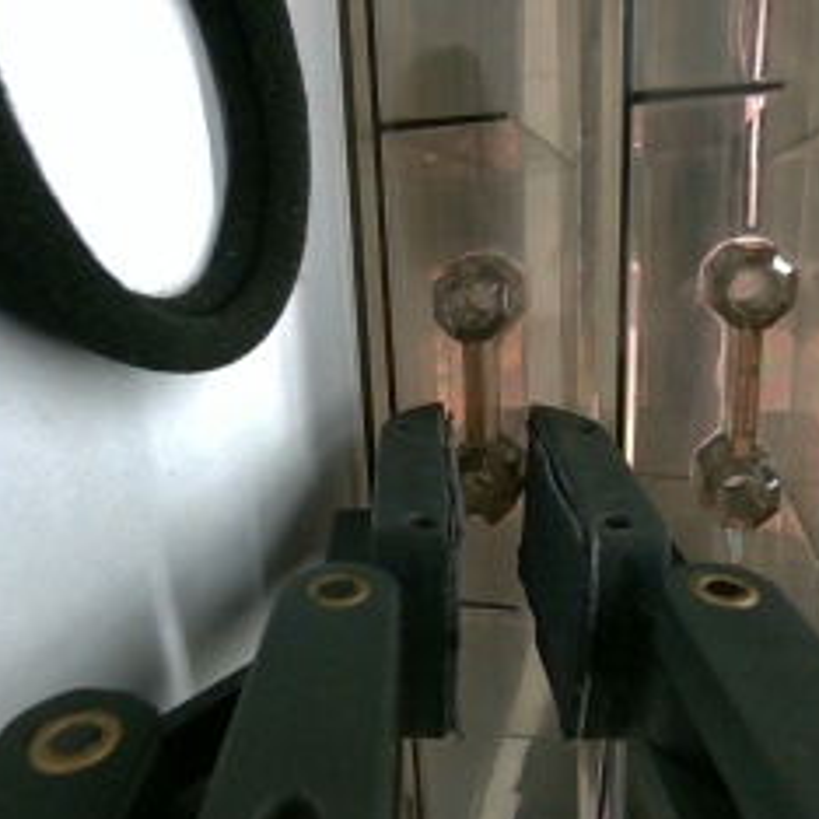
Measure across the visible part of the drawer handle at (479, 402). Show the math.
True span ≈ 3.2 cm
Opposite edges: (479, 253), (479, 516)
Span in pixels = 516 - 253 = 263 px
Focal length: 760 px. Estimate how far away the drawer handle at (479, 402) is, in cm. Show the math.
Depth = focal length · true span / span in pixels = 760 · 3.2 / 263 = 9.2 cm
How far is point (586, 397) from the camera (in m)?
0.094
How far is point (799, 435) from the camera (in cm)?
9.8
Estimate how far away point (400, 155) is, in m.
0.104
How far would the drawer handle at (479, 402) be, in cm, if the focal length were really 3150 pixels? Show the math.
Depth = focal length · true span / span in pixels = 3150 · 3.2 / 263 = 38.3 cm
